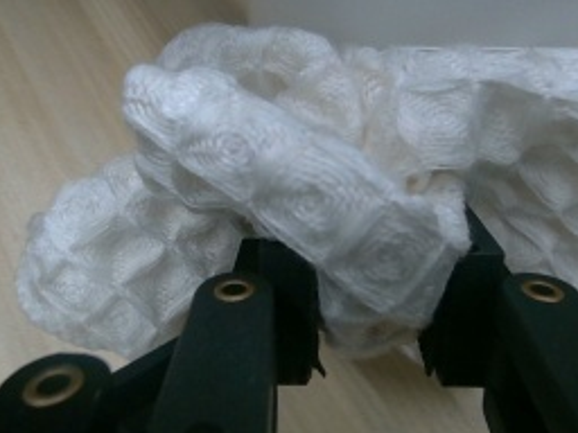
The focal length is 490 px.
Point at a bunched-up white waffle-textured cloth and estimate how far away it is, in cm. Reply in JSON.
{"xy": [403, 190], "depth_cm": 7.0}
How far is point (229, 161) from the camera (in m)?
0.072
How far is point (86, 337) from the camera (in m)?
0.094
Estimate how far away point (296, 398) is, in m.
0.121
